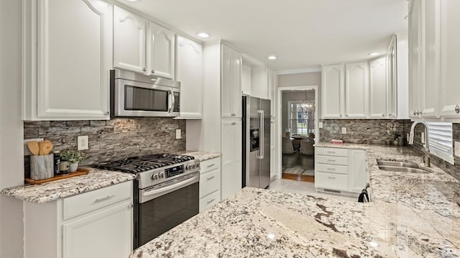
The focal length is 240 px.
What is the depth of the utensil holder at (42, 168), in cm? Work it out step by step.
Edge pixels: (42, 155), (42, 179)
True span ≈ 17.8 cm
Apparent span = 179 − 155 = 24 px
Depth = focal length × true span / apparent span = 240 × 17.8 / 24 = 178.0 cm
